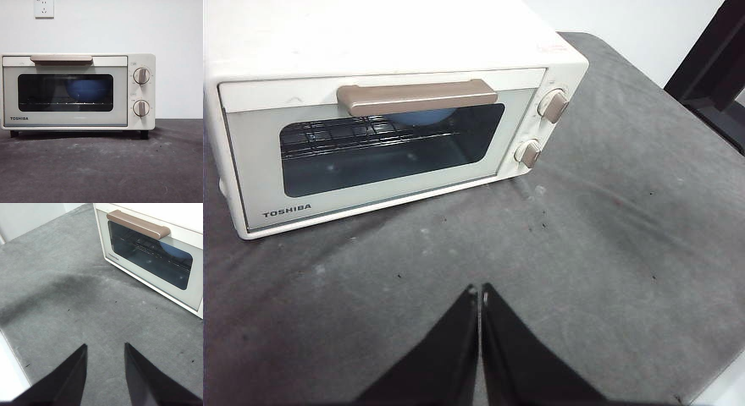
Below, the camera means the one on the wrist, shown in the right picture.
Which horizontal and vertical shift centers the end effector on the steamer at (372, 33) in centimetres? Left: 9.0 cm, up: 9.1 cm.
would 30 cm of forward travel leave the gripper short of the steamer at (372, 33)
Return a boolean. False
